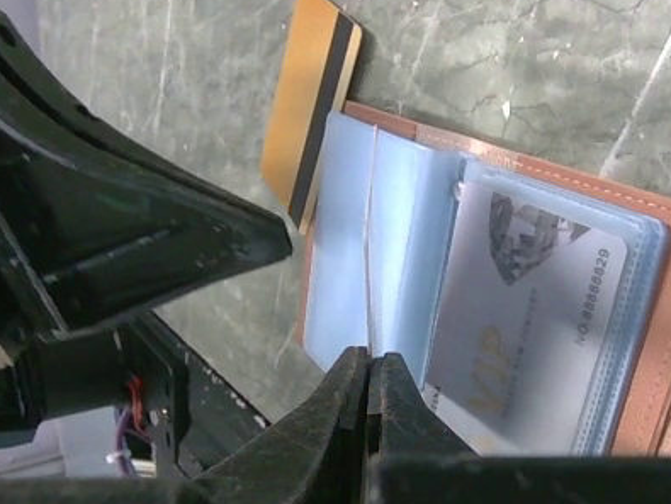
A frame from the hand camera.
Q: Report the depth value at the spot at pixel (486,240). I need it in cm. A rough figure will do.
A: 18 centimeters.
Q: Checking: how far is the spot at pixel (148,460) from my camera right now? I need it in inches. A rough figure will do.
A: 19 inches.
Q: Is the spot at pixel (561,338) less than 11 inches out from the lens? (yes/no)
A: Yes.
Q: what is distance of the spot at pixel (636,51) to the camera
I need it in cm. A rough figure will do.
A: 15 centimeters.
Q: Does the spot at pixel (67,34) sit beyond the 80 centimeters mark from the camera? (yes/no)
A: No.
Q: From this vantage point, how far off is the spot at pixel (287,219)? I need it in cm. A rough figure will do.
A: 29 centimeters.
